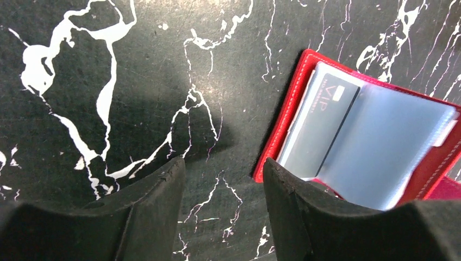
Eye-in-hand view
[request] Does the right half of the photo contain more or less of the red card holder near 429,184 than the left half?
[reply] more
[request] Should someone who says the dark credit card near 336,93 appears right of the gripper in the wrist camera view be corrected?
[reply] no
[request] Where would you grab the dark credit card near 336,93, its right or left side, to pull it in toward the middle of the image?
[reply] left
